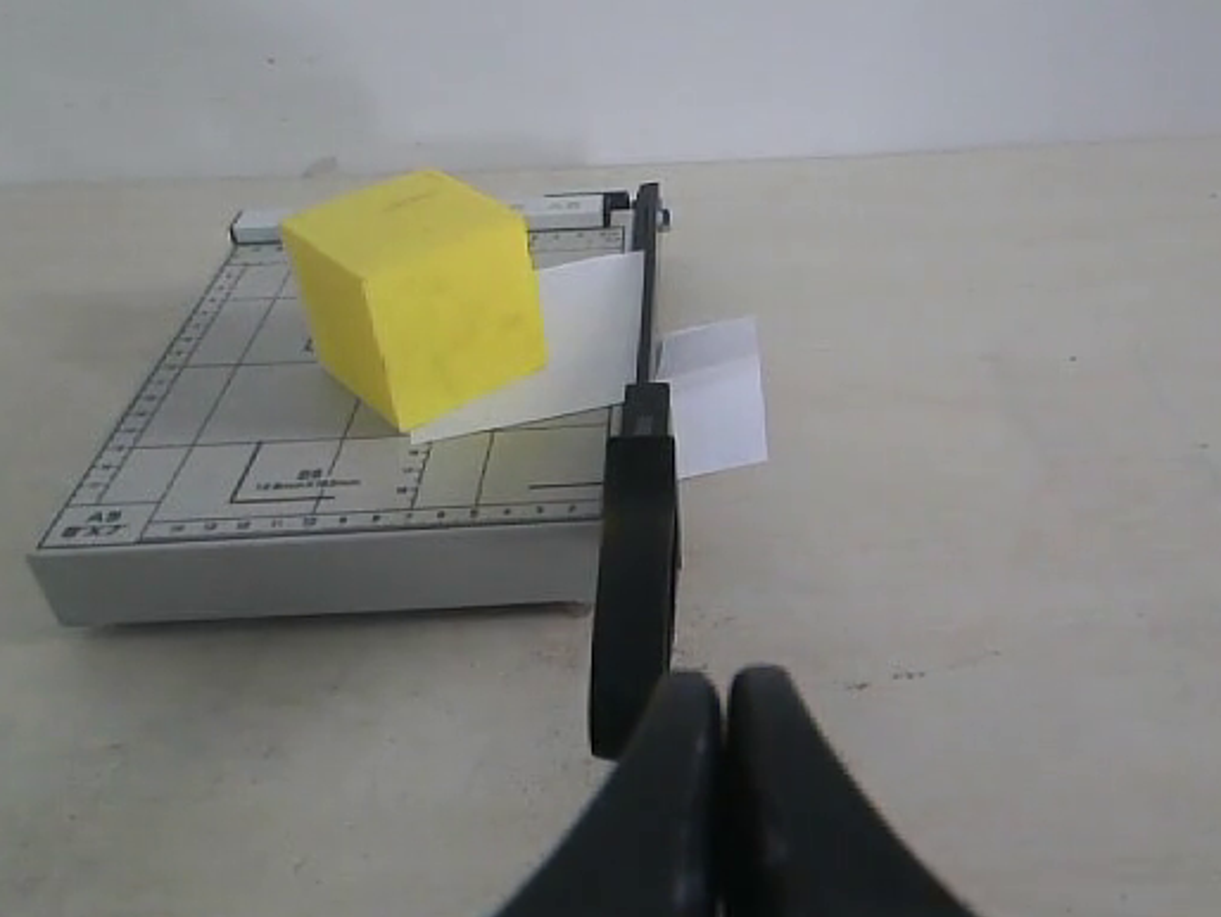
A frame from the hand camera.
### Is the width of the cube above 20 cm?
Nope

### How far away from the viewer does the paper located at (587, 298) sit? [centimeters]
47.1 cm

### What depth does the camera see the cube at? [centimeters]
37.4 cm

